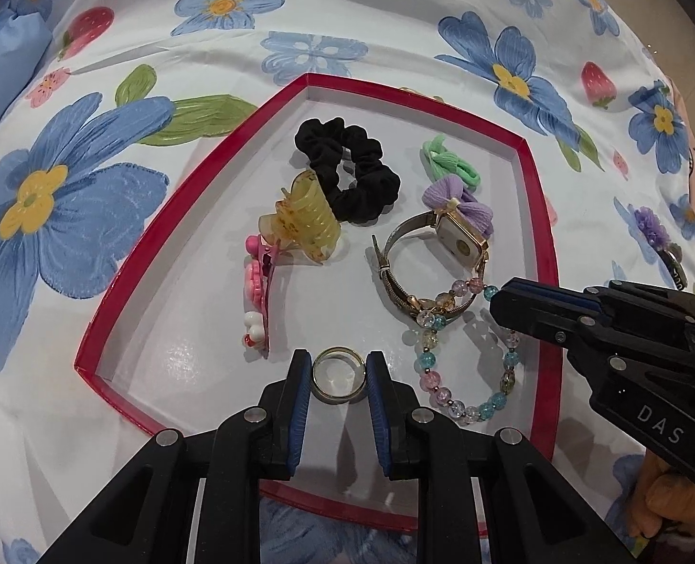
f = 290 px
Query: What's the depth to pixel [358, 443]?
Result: 11.4 cm
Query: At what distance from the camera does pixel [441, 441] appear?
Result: 6.7 cm
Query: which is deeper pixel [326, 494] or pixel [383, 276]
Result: Pixel [383, 276]
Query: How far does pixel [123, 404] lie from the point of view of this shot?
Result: 9.1 cm
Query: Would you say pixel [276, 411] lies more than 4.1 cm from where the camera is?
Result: Yep
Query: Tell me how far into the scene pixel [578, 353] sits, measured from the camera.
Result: 8.5 cm
